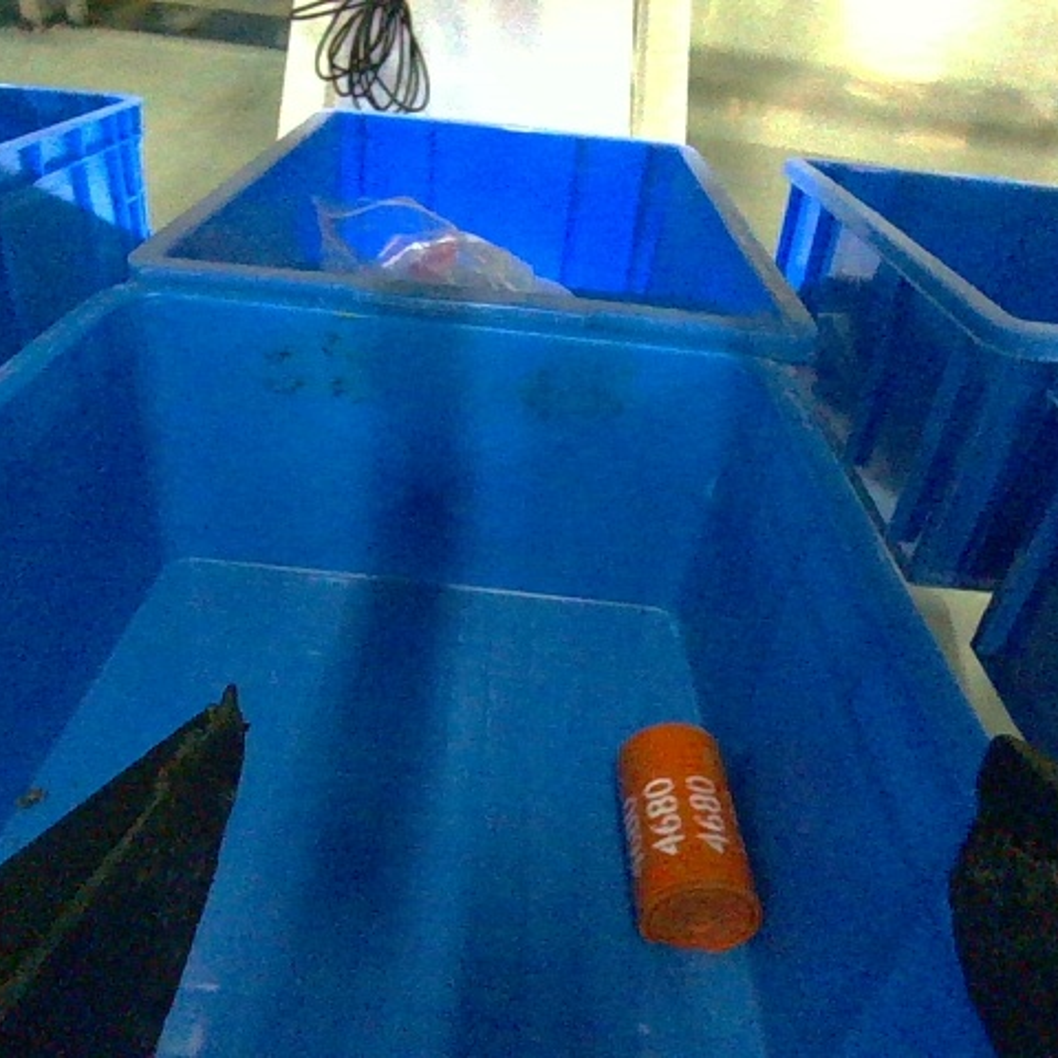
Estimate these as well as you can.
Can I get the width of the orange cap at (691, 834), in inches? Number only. 1.6
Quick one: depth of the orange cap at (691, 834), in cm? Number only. 33.1
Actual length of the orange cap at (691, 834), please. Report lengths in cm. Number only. 8.8
